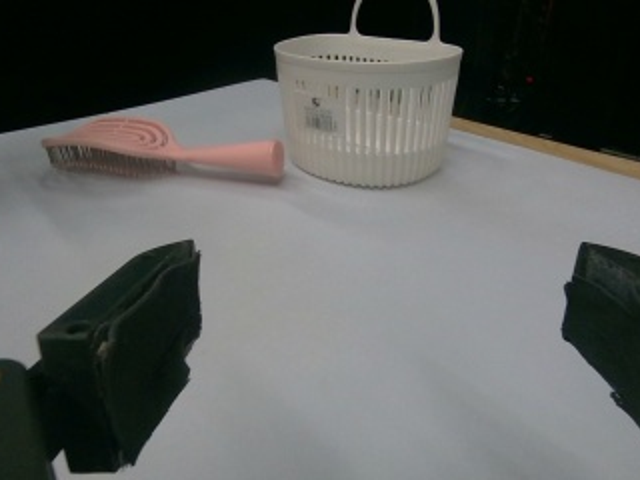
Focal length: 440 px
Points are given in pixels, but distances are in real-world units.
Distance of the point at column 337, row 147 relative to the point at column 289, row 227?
8.0 centimeters.

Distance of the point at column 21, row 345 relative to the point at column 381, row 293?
19.1 centimeters.

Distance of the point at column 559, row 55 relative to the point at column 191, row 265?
205.0 centimeters.

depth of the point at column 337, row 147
34.7 centimeters.

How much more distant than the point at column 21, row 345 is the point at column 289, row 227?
9.0 centimeters.

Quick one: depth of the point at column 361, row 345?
21.8 centimeters.

